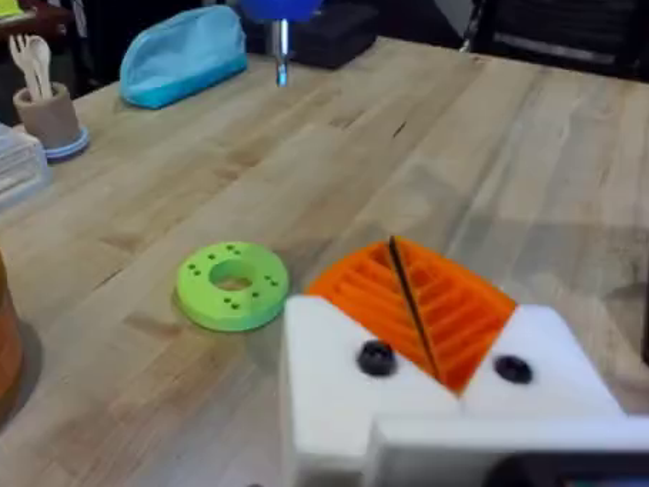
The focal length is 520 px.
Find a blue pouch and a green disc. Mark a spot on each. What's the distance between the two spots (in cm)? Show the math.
Blue pouch: at (186, 53), depth ≈ 72.3 cm
Green disc: at (233, 274), depth ≈ 42.7 cm
Offset across the image ≈ 29.6 cm
Depth offset = 72.3 - 42.7 = 29.6 cm
Total distance = sqrt(offset across the image^2 + depth offset^2) = sqrt(29.6^2 + 29.6^2) = 41.9 cm
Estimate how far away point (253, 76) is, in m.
0.797
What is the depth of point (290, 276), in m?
0.436
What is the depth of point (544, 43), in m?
1.575
